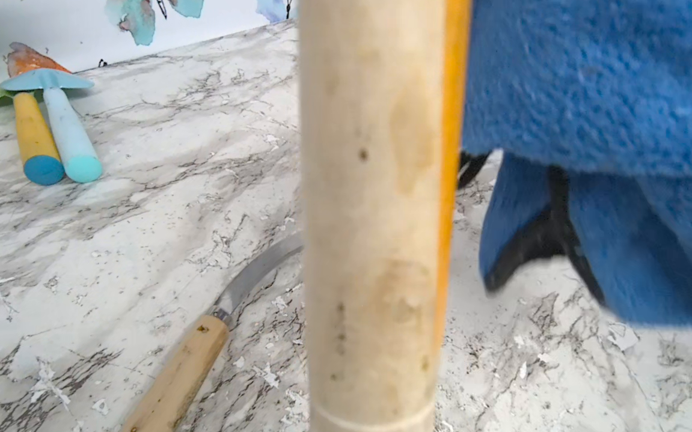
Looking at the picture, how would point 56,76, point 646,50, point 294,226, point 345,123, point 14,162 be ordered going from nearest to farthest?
point 345,123 < point 646,50 < point 294,226 < point 14,162 < point 56,76

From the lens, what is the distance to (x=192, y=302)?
26.5cm

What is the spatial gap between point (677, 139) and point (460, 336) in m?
0.198

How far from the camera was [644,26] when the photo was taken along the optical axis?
8.9 cm

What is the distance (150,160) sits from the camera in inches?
14.44

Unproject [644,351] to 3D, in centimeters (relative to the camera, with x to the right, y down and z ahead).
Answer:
(21.0, 9.0, 27.0)

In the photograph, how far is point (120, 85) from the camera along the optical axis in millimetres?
451

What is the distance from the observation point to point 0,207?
310 millimetres

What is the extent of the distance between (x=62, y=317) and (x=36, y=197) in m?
0.118

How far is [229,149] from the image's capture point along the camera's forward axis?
39.0cm

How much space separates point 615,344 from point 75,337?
355mm

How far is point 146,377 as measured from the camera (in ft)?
0.741

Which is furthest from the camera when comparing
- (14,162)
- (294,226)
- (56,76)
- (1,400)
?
(56,76)

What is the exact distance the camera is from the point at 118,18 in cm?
50.6

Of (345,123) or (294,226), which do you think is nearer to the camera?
(345,123)

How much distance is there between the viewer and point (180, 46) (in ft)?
1.846

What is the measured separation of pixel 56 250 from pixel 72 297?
0.044 m

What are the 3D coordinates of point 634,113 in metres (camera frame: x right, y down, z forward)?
(0.063, -0.021, 0.092)

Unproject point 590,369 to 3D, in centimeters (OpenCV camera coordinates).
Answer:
(16.4, 9.6, 25.6)

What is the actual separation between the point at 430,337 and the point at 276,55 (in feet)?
1.741

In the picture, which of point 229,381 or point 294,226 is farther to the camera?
point 294,226

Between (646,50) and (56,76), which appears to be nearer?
(646,50)

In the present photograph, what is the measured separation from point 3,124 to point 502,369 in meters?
0.460
